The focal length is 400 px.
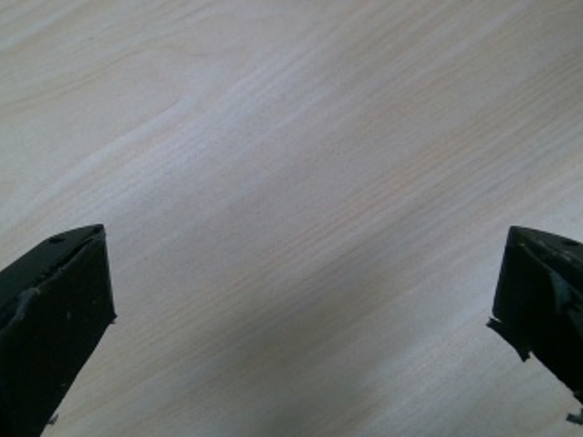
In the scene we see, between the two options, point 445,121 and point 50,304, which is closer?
point 50,304

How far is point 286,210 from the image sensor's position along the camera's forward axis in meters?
0.14

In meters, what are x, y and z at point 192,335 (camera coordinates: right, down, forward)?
(-0.034, 0.041, 0.134)

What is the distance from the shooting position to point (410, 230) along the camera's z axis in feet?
0.46

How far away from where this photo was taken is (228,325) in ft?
0.44

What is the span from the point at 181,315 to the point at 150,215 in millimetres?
38

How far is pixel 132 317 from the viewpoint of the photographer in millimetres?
136

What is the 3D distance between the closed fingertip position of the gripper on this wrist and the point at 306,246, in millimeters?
26

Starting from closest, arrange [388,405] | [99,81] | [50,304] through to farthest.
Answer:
[50,304]
[388,405]
[99,81]

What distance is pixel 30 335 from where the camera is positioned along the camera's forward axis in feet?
0.20

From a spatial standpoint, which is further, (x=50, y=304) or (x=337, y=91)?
(x=337, y=91)

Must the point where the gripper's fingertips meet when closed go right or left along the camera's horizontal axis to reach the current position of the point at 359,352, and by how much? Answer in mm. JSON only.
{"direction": "right", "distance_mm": 21}

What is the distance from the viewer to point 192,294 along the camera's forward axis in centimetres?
13.7

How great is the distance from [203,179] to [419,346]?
0.312 feet

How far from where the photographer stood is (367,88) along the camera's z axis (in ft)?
0.49

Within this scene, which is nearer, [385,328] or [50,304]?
[50,304]

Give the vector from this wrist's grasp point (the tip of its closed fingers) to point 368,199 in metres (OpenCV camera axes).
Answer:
(0.025, -0.014, 0.029)

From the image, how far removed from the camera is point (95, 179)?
14.4 centimetres

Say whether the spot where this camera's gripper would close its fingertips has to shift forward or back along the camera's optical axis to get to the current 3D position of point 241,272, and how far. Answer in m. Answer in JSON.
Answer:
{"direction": "forward", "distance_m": 0.024}

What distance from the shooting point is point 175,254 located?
0.14 metres

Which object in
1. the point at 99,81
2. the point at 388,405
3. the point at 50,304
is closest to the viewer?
the point at 50,304

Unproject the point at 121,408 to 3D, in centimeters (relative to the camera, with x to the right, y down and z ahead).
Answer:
(-5.8, 6.5, 13.0)

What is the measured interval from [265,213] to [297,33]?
0.238ft

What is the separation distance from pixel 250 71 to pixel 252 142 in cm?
2.9

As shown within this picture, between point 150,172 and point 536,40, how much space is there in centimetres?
15.3

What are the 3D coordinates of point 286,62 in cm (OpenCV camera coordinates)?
(-0.2, -6.0, 15.2)

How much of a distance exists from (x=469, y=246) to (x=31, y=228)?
0.16 metres
